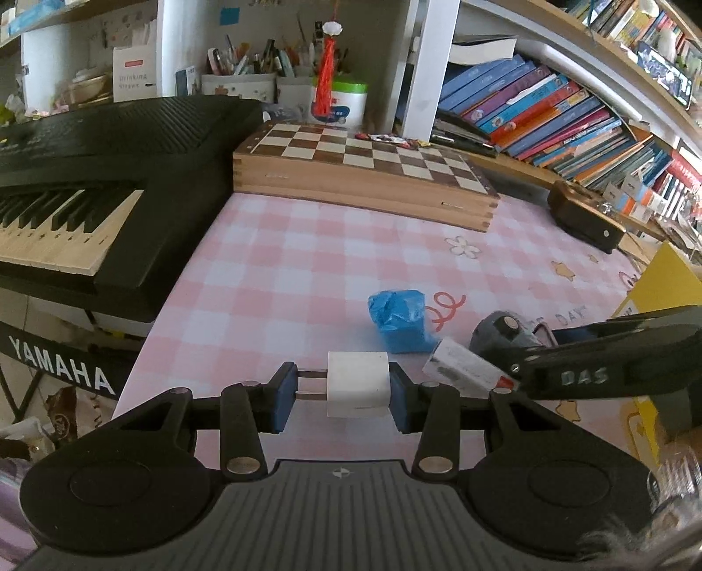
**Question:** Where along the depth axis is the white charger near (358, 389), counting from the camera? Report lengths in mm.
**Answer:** 130 mm

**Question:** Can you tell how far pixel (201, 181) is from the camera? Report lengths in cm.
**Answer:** 28.1 cm

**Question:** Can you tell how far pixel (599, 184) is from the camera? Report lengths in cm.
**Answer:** 49.2 cm

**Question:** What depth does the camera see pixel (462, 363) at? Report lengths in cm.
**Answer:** 16.9 cm

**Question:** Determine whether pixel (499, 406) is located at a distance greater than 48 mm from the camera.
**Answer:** Yes

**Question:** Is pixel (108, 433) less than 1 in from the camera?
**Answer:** No

